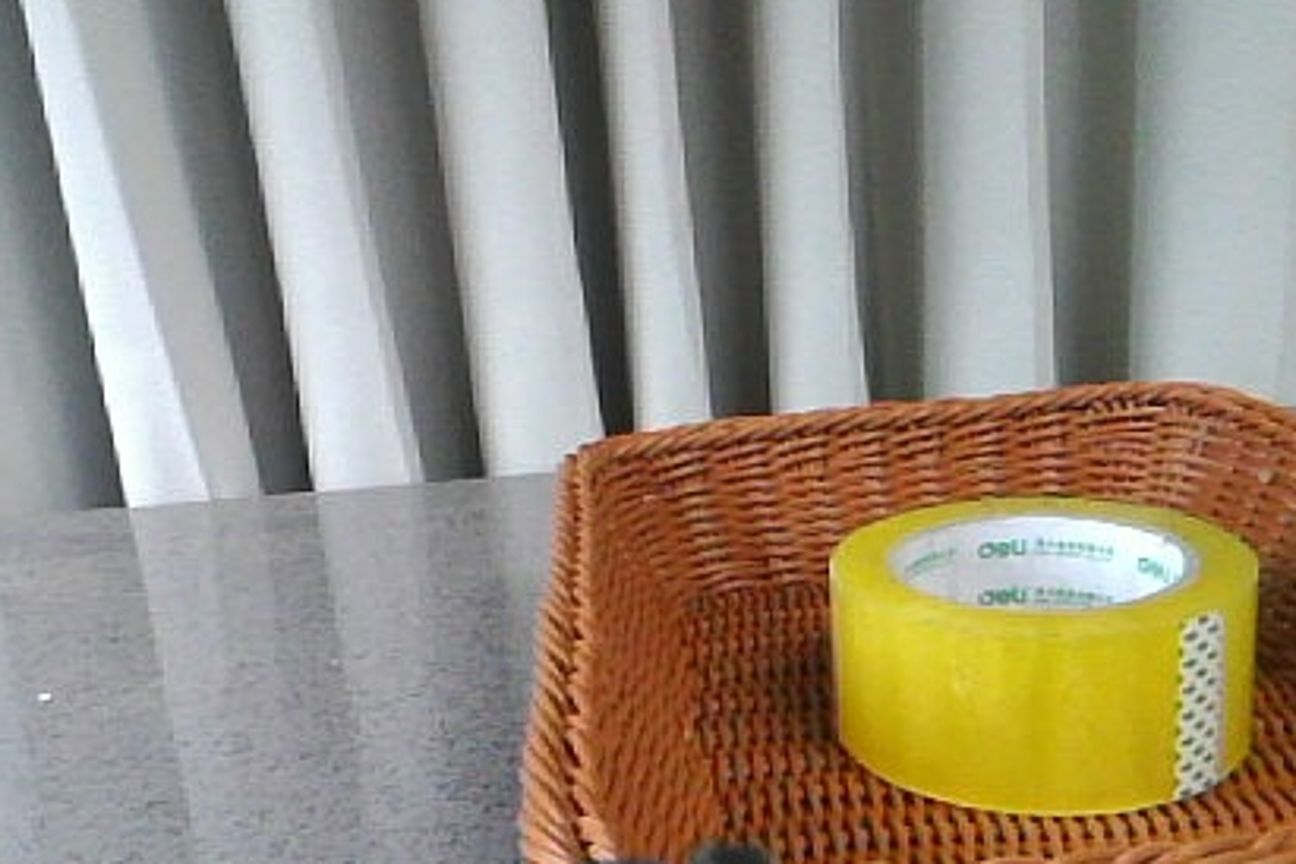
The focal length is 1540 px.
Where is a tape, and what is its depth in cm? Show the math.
Location: (1042, 651)
Endpoints: (834, 655), (1253, 655)
Span in the image = 1253 - 834 = 419 px
Real span ≈ 10.8 cm
Depth = focal length · real span / span in the image = 1540 · 10.8 / 419 = 39.7 cm
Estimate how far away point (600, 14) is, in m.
0.734
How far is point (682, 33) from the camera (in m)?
0.737
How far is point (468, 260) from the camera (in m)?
0.771
